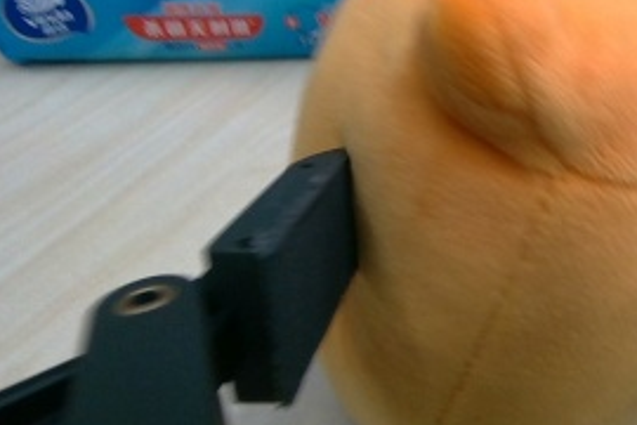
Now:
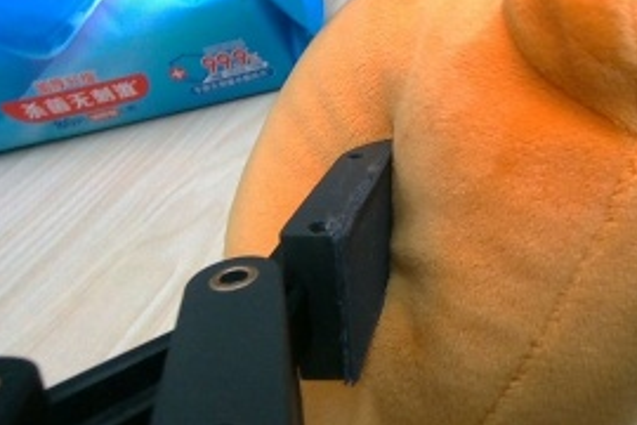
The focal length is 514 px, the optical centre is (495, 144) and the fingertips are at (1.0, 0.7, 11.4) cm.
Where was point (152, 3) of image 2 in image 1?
out of view
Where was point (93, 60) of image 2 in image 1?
out of view
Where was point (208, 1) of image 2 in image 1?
out of view
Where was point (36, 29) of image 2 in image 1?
out of view
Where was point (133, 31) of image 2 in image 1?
out of view
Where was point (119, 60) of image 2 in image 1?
out of view
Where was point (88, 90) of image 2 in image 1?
[207, 20]
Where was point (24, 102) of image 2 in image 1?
[146, 18]
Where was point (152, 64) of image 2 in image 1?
[271, 9]
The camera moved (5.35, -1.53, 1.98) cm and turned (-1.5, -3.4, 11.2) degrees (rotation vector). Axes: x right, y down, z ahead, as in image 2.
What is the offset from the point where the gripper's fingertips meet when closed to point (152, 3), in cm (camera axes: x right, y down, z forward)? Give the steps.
Same point in image 1: out of view, so can't triangulate
Estimated depth: about 22.6 cm
Right of the camera: about -15.3 cm
Down from the camera: about -6.3 cm
From the fingertips = (right, down, depth) - fingertips = (-15.3, -6.3, 22.6) - (1.0, 0.7, 11.4) = (-16.3, -7.0, 11.2) cm
If I closed now, would that point be between the fingertips? no
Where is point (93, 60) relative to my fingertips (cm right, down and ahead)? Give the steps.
Same point in image 1: out of view, so can't triangulate
Estimated depth: about 22.7 cm
Right of the camera: about -18.0 cm
Down from the camera: about -3.8 cm
From the fingertips = (right, down, depth) - fingertips = (-18.0, -3.8, 22.7) - (1.0, 0.7, 11.4) = (-19.0, -4.5, 11.3) cm
If I closed now, would that point be between the fingertips? no
